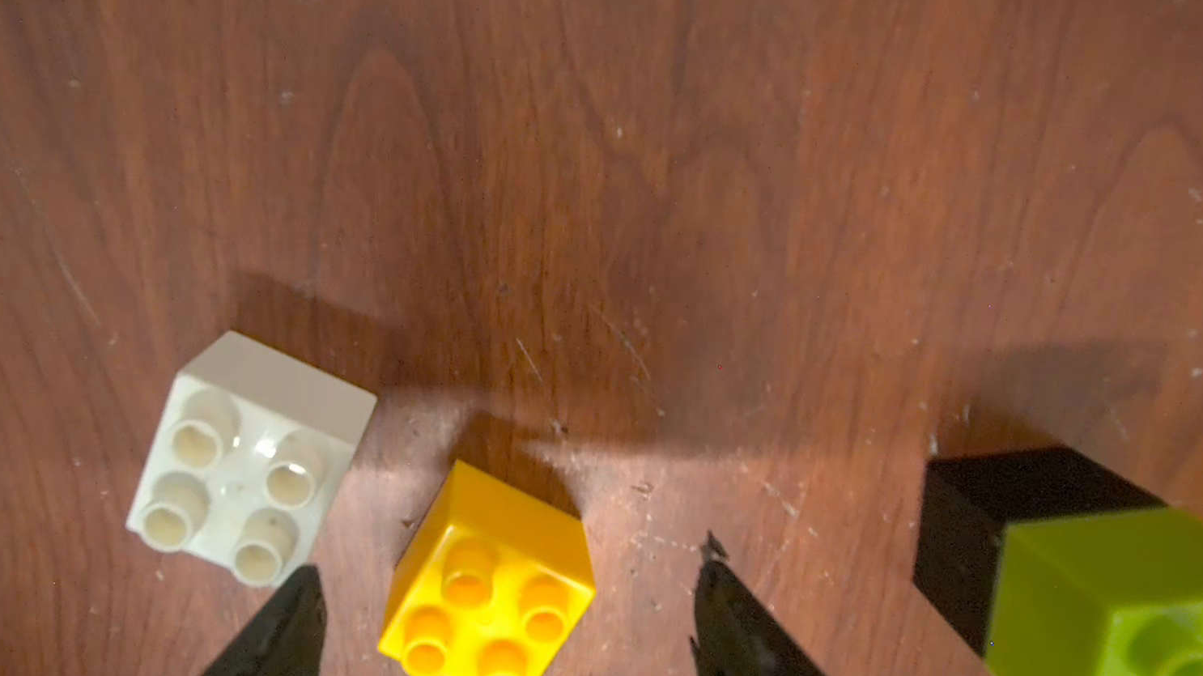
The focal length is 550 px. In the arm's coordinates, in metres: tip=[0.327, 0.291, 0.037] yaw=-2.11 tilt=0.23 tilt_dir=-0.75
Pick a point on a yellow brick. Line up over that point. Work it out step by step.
Yellow brick: at (495, 593)
Spot straight below the gripper: (526, 572)
Error right in the image ≈ -0.005 m
Error up in the image ≈ -0.004 m
Image right, in the arm's axes = (cos(yaw), sin(yaw)) = (cos(-2.11), sin(-2.11)) = (-0.513, -0.858)
Image up, in the arm's axes = (-sin(yaw), cos(yaw)) = (0.858, -0.513)
Move = error right × image right + error up × image up = -0.005 × (-0.513, -0.858) + (-0.004) × (0.858, -0.513) = (-0.001, 0.006) m
Target = tip + move = (0.327, 0.291) + (-0.001, 0.006) = (0.326, 0.297) m
Distance to move = √((-0.001)² + 0.006²) = 0.006 m
Lined up before moving (within 0.02 m)? 0.006 < 0.02, so yes
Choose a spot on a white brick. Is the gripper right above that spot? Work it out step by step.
White brick: at (252, 451)
Spot straight below the gripper: (526, 572)
Error right in the image ≈ -0.048 m
Error up in the image ≈ 0.024 m
Image right, in the arm's axes = (cos(yaw), sin(yaw)) = (cos(-2.11), sin(-2.11)) = (-0.513, -0.858)
Image up, in the arm's axes = (-sin(yaw), cos(yaw)) = (0.858, -0.513)
Move = error right × image right + error up × image up = -0.048 × (-0.513, -0.858) + 0.024 × (0.858, -0.513) = (0.045, 0.029) m
Target = tip + move = (0.327, 0.291) + (0.045, 0.029) = (0.372, 0.320) m
Distance to move = √(0.045² + 0.029²) = 0.054 m
Lined up (within 0.02 m)? 0.054 ≥ 0.02, so no
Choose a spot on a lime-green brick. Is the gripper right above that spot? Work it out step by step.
Lime-green brick: at (1150, 635)
Spot straight below the gripper: (526, 572)
Error right in the image ≈ 0.095 m
Error up in the image ≈ 0.005 m (measured in the arm's xy plane; from this camera angle, the point appears below the landing spot)
Image right, in the arm's axes = (cos(yaw), sin(yaw)) = (cos(-2.11), sin(-2.11)) = (-0.513, -0.858)
Image up, in the arm's axes = (-sin(yaw), cos(yaw)) = (0.858, -0.513)
Move = error right × image right + error up × image up = 0.095 × (-0.513, -0.858) + 0.005 × (0.858, -0.513) = (-0.044, -0.084) m
Target = tip + move = (0.327, 0.291) + (-0.044, -0.084) = (0.283, 0.207) m
Distance to move = √((-0.044)² + (-0.084)²) = 0.095 m
Lined up (within 0.02 m)? 0.095 ≥ 0.02, so no
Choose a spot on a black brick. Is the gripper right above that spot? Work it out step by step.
Black brick: at (983, 517)
Spot straight below the gripper: (526, 572)
Error right in the image ≈ 0.089 m
Error up in the image ≈ 0.007 m
Image right, in the arm's axes = (cos(yaw), sin(yaw)) = (cos(-2.11), sin(-2.11)) = (-0.513, -0.858)
Image up, in the arm's axes = (-sin(yaw), cos(yaw)) = (0.858, -0.513)
Move = error right × image right + error up × image up = 0.089 × (-0.513, -0.858) + 0.007 × (0.858, -0.513) = (-0.040, -0.080) m
Target = tip + move = (0.327, 0.291) + (-0.040, -0.080) = (0.287, 0.211) m
Distance to move = √((-0.040)² + (-0.080)²) = 0.089 m
Lined up (within 0.02 m)? 0.089 ≥ 0.02, so no
